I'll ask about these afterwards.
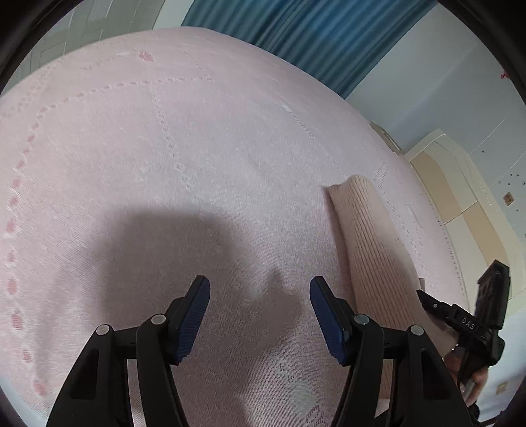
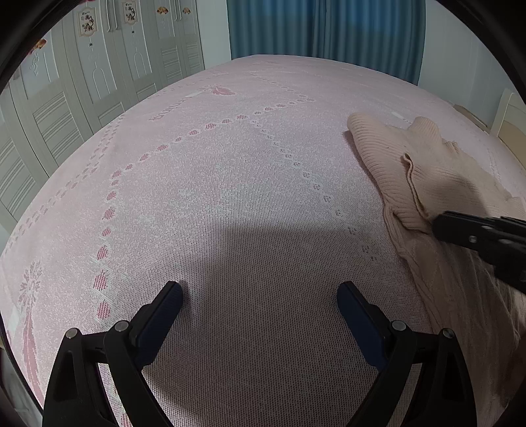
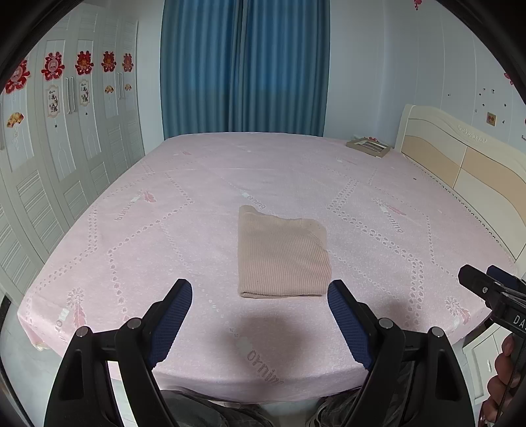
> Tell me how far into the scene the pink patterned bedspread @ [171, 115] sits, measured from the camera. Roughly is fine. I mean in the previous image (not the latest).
30 cm
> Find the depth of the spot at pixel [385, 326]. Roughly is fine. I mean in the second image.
6 cm
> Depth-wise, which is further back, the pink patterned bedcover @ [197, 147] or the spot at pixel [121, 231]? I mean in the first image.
the pink patterned bedcover @ [197, 147]
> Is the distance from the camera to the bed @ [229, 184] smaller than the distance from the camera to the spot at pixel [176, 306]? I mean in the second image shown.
no
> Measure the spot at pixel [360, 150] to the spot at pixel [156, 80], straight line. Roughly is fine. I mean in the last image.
237 cm
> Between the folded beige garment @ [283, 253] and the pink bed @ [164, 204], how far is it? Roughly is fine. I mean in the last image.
47 cm
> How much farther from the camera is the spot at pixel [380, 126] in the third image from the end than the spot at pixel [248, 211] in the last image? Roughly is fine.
127 cm
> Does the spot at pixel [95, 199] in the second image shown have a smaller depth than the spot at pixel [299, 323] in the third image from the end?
no
